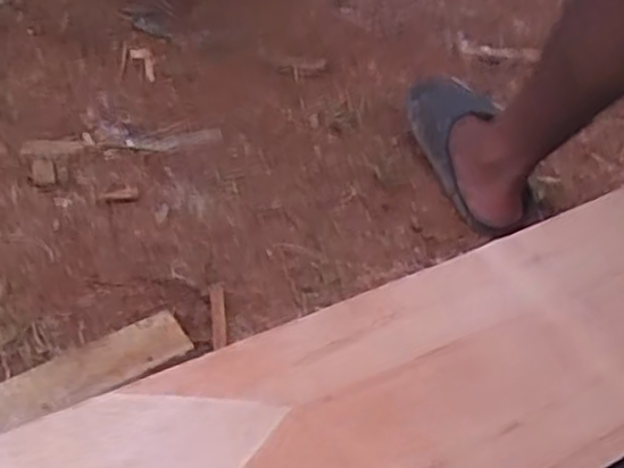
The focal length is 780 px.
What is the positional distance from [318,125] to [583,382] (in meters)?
0.648

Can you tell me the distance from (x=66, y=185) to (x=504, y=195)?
1.649ft

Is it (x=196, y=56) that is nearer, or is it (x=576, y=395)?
(x=576, y=395)

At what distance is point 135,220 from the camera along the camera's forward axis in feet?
2.804

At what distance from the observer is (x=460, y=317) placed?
52.9 centimetres

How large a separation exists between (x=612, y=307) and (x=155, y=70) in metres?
0.750

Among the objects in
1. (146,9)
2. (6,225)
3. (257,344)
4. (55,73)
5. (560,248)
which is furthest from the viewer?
(146,9)

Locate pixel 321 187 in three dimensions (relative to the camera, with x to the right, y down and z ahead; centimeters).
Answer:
(1.1, -5.8, 97.7)

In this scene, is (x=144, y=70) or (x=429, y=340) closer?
(x=429, y=340)

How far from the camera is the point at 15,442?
413 millimetres

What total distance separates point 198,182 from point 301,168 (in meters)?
0.141

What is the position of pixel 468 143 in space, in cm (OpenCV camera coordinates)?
(18.1, -10.4, 91.0)

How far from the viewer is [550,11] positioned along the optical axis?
1.383 metres

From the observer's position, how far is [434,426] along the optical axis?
1.525 feet

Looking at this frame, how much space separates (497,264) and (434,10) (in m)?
0.864

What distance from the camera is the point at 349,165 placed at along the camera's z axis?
1.005m

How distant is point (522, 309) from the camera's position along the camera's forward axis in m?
0.540

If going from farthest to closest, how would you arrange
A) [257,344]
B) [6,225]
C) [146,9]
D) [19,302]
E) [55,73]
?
1. [146,9]
2. [55,73]
3. [6,225]
4. [19,302]
5. [257,344]

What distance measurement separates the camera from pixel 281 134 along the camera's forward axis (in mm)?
1061

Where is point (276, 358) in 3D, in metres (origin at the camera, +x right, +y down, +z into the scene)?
(-0.022, 0.077, 0.480)

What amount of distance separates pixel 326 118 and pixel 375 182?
0.483 feet

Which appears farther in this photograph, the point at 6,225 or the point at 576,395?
the point at 6,225

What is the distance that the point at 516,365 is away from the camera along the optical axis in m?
0.507
